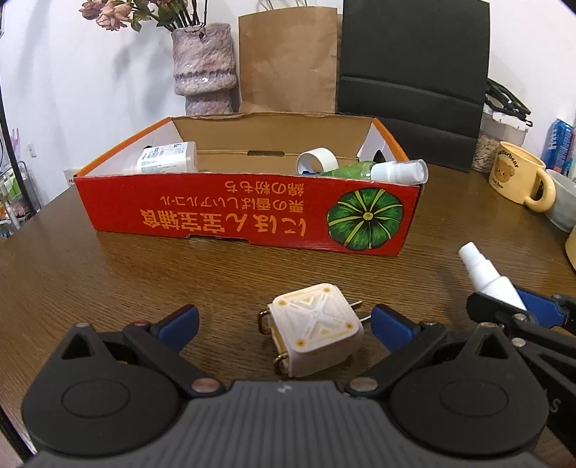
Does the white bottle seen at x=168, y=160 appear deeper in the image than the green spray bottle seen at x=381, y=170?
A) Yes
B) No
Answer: A) Yes
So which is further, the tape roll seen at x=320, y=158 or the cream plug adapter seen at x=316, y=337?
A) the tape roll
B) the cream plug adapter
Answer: A) the tape roll
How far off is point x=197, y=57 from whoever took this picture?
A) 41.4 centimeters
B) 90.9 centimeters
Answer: A) 41.4 centimeters
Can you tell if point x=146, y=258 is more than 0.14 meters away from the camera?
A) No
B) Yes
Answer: B) Yes
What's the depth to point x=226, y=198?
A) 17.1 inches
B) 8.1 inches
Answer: B) 8.1 inches
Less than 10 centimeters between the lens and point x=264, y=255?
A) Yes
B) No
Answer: B) No
